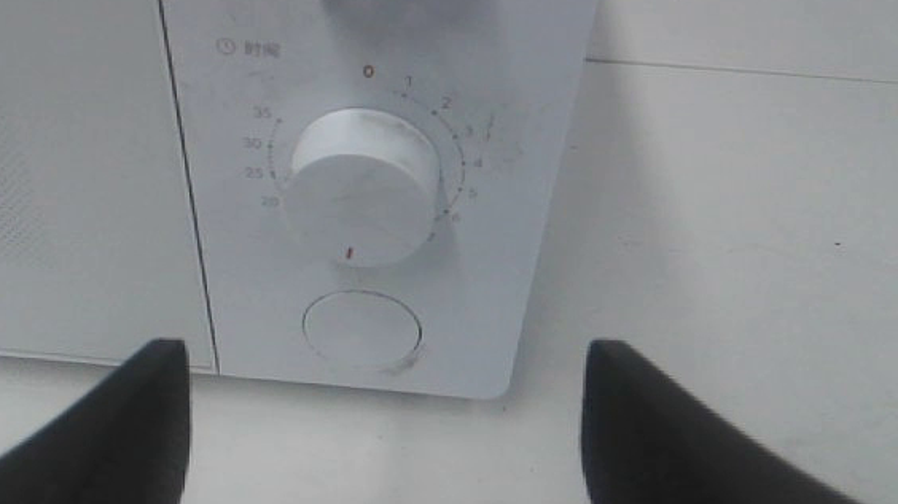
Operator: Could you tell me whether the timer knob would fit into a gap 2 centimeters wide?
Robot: no
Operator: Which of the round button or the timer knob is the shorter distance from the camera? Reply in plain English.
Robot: The timer knob, by the look of it.
